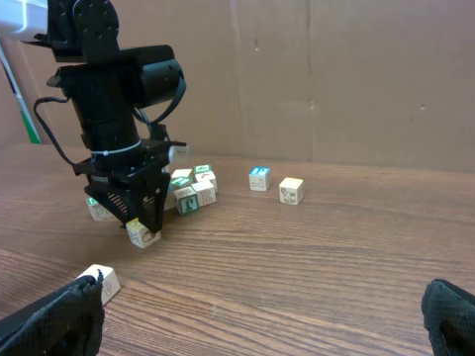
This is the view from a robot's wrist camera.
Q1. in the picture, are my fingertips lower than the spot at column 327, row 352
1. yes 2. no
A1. 2

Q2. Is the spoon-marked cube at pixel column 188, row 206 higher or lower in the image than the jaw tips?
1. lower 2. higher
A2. 2

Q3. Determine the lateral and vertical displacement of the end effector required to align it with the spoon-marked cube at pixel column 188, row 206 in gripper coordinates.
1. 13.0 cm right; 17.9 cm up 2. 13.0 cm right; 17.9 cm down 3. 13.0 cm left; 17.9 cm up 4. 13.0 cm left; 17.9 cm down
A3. 4

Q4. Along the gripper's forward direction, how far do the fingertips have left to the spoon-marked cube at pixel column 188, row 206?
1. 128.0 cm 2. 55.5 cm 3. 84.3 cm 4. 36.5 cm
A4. 4

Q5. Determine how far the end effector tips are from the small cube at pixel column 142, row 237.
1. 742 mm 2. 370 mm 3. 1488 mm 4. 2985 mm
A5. 2

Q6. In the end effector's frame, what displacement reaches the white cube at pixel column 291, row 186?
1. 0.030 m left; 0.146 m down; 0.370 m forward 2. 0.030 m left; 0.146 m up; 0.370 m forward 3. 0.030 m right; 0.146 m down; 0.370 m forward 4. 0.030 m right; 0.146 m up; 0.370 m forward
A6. 3

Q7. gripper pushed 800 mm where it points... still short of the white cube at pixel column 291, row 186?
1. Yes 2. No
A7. 2

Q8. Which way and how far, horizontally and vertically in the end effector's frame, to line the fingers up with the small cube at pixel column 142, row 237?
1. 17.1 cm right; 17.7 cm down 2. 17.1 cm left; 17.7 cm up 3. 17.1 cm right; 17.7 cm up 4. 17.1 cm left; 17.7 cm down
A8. 4

